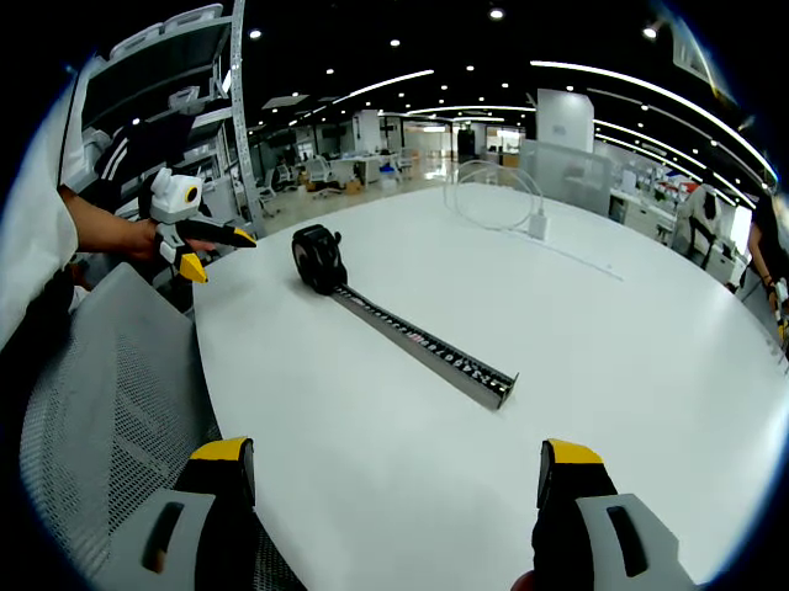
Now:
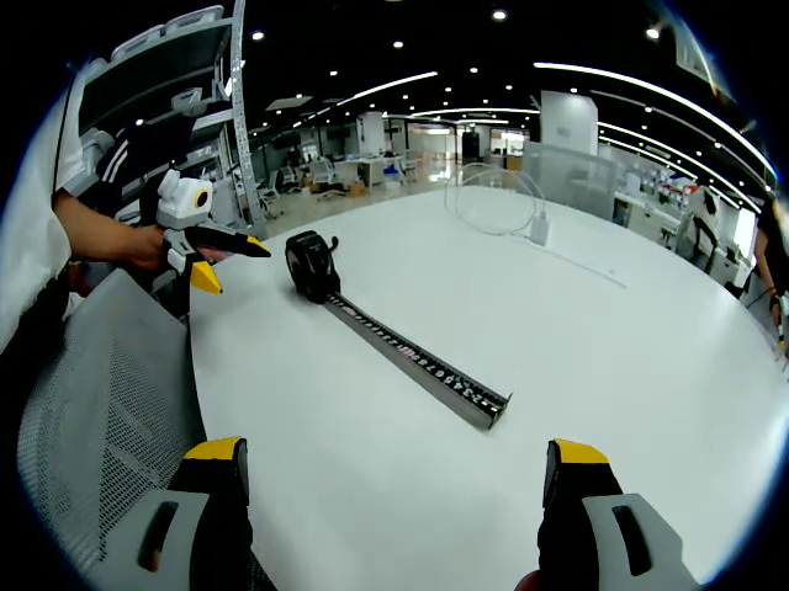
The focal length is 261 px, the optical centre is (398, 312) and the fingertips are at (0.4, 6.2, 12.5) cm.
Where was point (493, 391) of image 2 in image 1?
[500, 372]
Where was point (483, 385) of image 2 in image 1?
[491, 367]
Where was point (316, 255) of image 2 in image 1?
[324, 248]
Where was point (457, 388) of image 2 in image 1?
[467, 370]
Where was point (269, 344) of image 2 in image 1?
[278, 333]
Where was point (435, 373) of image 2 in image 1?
[445, 357]
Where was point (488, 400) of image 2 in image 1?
[497, 381]
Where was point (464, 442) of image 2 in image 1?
[470, 426]
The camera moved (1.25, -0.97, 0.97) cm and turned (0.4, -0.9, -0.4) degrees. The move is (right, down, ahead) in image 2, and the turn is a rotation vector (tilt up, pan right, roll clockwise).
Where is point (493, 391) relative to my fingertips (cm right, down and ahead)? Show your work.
Same point in image 1: (500, 372)
Lens distortion: too large to triangulate
Depth ≈ 18.6 cm
Right of the camera ≈ 7.3 cm
Down from the camera ≈ 6.0 cm
From the fingertips = (right, down, depth) - fingertips = (7.3, 6.0, 18.6) - (0.4, 6.2, 12.5) = (6.9, -0.2, 6.1) cm
Between the fingers? no
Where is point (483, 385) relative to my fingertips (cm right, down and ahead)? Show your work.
Same point in image 1: (491, 367)
Lens distortion: too large to triangulate
Depth ≈ 19.2 cm
Right of the camera ≈ 6.7 cm
Down from the camera ≈ 5.7 cm
From the fingertips = (right, down, depth) - fingertips = (6.7, 5.7, 19.2) - (0.4, 6.2, 12.5) = (6.3, -0.5, 6.7) cm
Between the fingers? no
